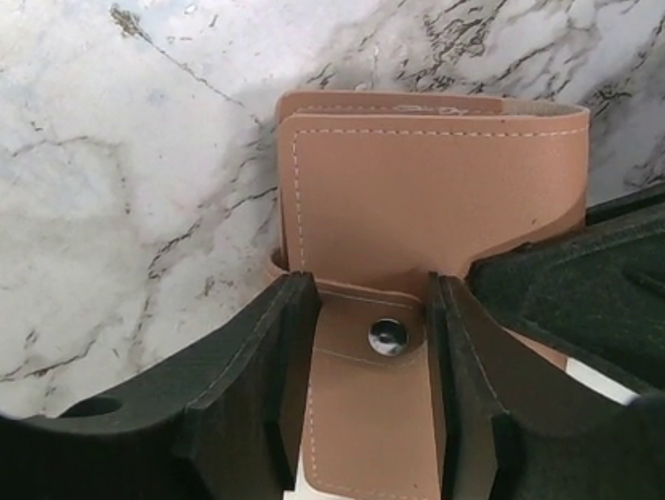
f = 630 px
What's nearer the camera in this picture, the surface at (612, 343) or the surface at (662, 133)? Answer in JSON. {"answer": "surface at (612, 343)"}
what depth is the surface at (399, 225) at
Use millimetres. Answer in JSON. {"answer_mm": 146}
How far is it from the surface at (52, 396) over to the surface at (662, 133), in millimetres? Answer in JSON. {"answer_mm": 202}
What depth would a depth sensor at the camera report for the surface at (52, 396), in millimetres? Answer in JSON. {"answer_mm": 174}
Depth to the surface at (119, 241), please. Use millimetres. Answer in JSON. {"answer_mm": 164}
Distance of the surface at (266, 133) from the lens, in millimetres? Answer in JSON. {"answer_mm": 164}
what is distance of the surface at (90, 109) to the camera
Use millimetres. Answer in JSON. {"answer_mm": 151}
